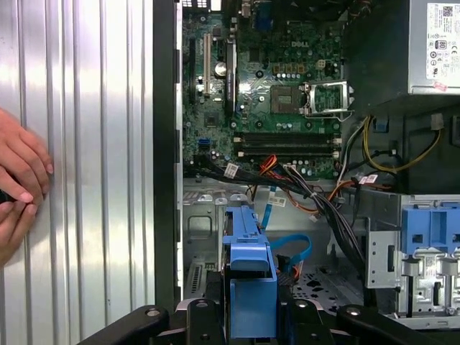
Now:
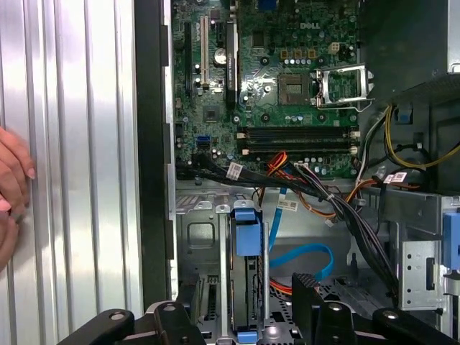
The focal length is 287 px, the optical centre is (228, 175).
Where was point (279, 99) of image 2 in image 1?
[272, 108]
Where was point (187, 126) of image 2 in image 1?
[189, 130]
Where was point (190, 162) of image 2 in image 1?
[192, 162]
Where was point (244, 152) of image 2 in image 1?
[239, 154]
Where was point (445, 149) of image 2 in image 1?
[415, 155]
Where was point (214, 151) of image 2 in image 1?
[213, 152]
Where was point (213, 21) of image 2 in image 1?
[214, 38]
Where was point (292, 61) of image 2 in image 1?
[283, 75]
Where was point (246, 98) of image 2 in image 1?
[242, 106]
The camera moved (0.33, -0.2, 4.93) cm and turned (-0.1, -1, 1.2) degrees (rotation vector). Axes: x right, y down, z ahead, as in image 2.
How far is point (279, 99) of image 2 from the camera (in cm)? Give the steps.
Match in image 1: (272, 108)
Lens distortion: small
Corrected for the turn = (272, 108) rotated by (0.1, 1, -1.2) degrees = (276, 106)
Shift in y = 106 − 99 = 7 px, too small to triangulate
Depth ≈ 37.4 cm
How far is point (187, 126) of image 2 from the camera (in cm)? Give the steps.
Match in image 1: (189, 130)
Lens distortion: small
Corrected for the turn = (189, 130) rotated by (0.1, 1, -1.2) degrees = (193, 130)
Shift in x = 193 − 187 = 6 px, too small to triangulate
Depth ≈ 37.2 cm
